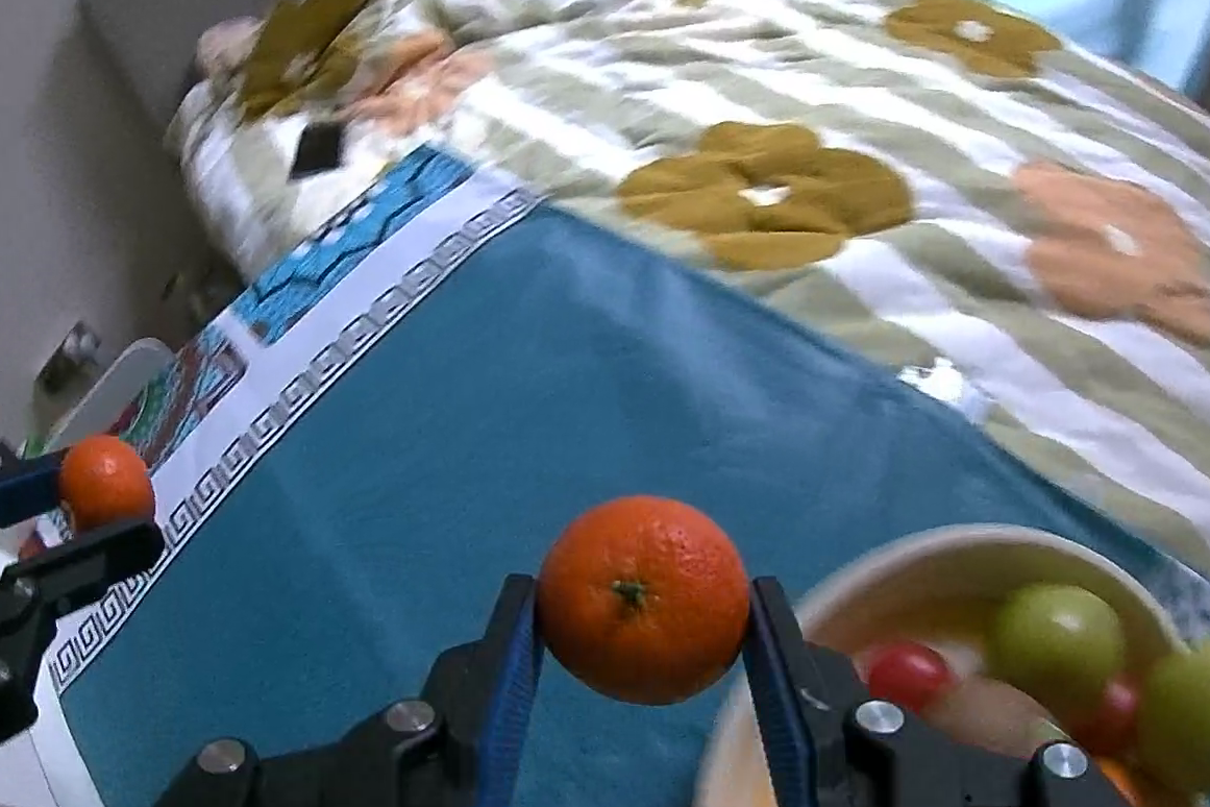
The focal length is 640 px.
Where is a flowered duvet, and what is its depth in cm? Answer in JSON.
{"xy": [882, 152], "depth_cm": 61.2}
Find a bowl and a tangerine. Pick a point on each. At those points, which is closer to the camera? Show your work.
Bowl: at (934, 589), depth ≈ 21.2 cm
Tangerine: at (644, 594), depth ≈ 10.3 cm
Comparison: 10.3 < 21.2
Closer: tangerine
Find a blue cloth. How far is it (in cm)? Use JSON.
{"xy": [569, 368], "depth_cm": 30.1}
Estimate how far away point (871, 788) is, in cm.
6.5
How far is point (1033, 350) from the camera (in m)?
0.50
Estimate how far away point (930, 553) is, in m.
0.20
